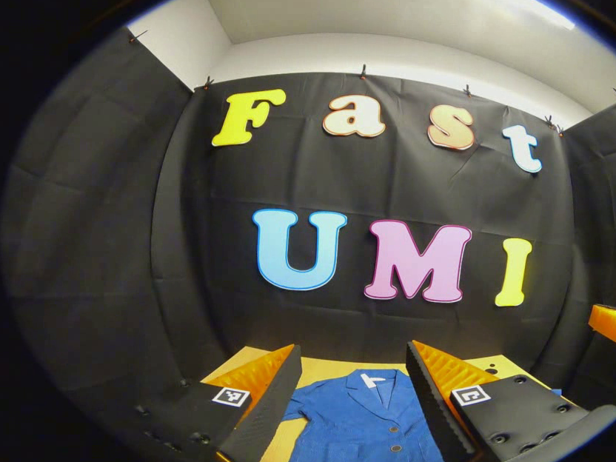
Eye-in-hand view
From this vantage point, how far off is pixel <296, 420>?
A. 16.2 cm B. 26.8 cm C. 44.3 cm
C
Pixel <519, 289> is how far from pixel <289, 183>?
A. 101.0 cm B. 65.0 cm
A
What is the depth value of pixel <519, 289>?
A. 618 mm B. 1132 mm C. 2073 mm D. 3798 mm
A
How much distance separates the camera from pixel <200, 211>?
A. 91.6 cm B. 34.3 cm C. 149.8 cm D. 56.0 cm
A
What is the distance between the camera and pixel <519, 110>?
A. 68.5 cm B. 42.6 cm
A
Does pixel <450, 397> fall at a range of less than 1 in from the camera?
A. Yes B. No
B
